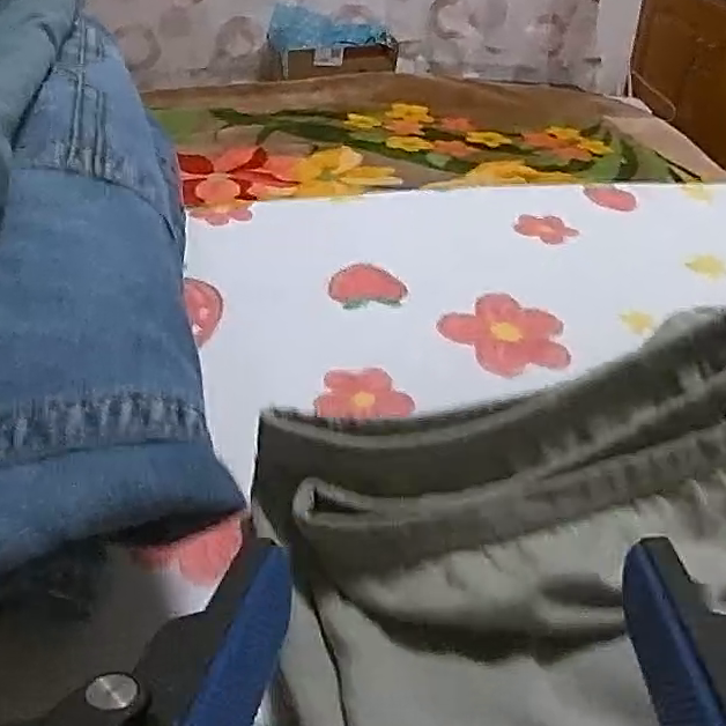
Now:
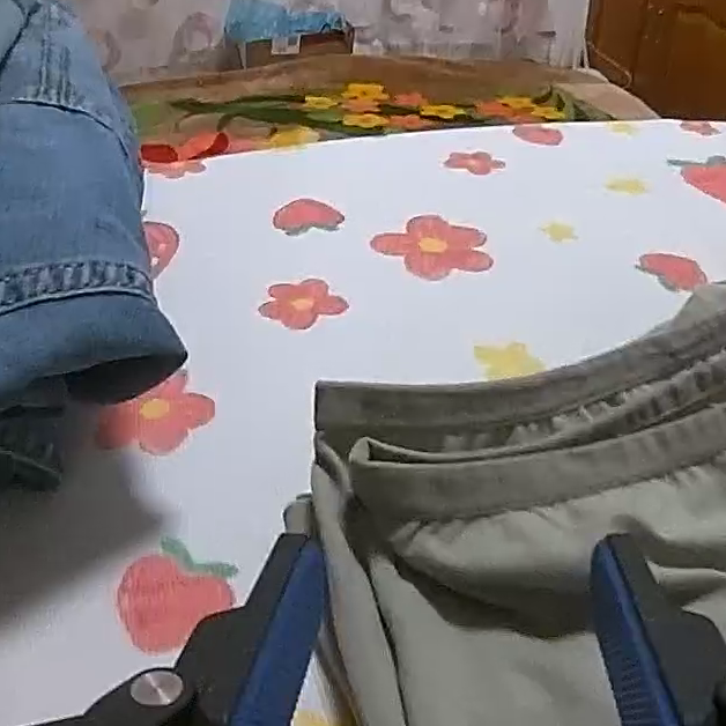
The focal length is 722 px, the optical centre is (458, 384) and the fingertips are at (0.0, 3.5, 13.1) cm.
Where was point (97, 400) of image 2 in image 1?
[136, 540]
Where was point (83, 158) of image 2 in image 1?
[122, 249]
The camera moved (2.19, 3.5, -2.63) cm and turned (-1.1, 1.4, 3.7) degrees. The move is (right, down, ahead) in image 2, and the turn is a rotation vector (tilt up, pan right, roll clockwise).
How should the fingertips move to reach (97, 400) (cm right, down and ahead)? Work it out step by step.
Match in image 1: (136, 540)
Lens distortion: too large to triangulate
Depth ≈ 17.7 cm
Right of the camera ≈ -9.7 cm
Down from the camera ≈ 0.4 cm
From the fingertips = (right, down, depth) - fingertips = (-9.7, 0.4, 17.7) - (0.0, 3.5, 13.1) = (-9.7, -3.1, 4.6) cm
Is that point where the fingertips would close? no
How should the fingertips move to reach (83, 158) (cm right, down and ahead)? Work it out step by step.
Match in image 1: (122, 249)
Lens distortion: too large to triangulate
Depth ≈ 17.9 cm
Right of the camera ≈ -10.7 cm
Down from the camera ≈ -6.5 cm
From the fingertips = (right, down, depth) - fingertips = (-10.7, -6.5, 17.9) - (0.0, 3.5, 13.1) = (-10.7, -10.0, 4.8) cm
Is that point where the fingertips would close? no
